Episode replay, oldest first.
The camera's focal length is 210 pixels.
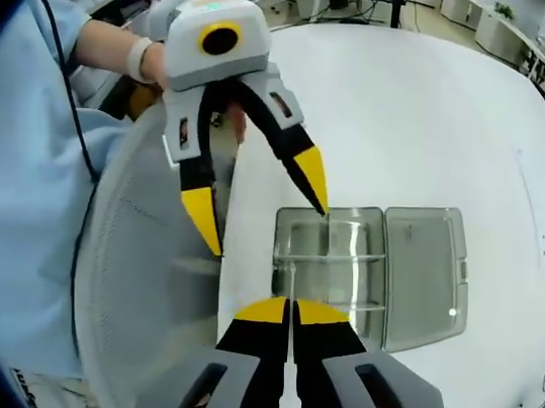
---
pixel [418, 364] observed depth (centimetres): 16.5
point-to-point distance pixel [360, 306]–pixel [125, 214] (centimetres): 29.7
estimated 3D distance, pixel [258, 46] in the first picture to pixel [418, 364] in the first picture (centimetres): 36.9
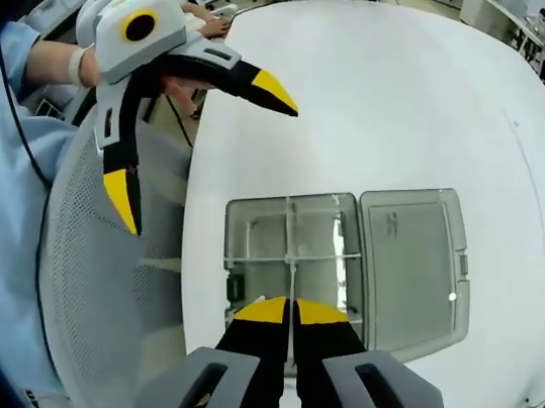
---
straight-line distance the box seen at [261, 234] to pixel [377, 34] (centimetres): 45.1
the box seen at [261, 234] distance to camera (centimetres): 22.5
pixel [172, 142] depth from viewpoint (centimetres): 26.3
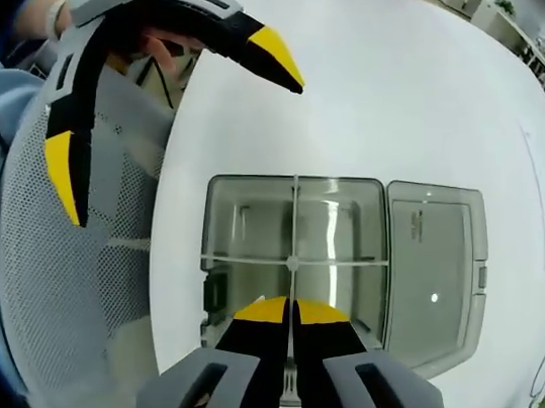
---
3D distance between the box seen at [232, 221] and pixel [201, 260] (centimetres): 5.8
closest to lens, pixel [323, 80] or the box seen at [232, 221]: box seen at [232, 221]
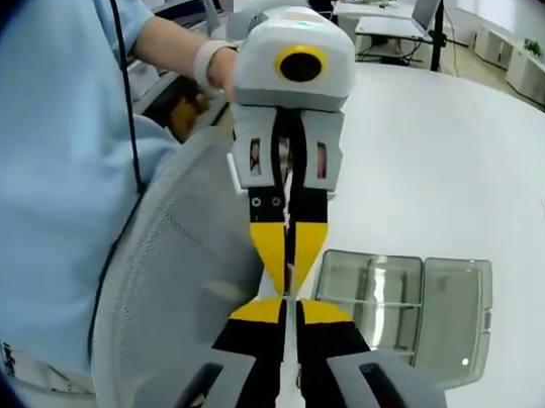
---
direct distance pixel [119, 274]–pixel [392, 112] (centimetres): 54.2
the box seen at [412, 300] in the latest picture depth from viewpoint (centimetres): 19.1
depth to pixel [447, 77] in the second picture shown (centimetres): 23.9
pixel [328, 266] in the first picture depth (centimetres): 24.2
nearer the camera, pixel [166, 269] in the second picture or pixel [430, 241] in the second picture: pixel [430, 241] in the second picture
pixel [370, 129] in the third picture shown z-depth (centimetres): 18.5
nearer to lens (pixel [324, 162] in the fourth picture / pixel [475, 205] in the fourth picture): pixel [324, 162] in the fourth picture
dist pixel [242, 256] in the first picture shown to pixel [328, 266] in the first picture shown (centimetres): 10.9
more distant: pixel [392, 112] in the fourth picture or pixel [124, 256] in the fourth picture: pixel [392, 112] in the fourth picture
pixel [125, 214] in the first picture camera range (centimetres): 21.2
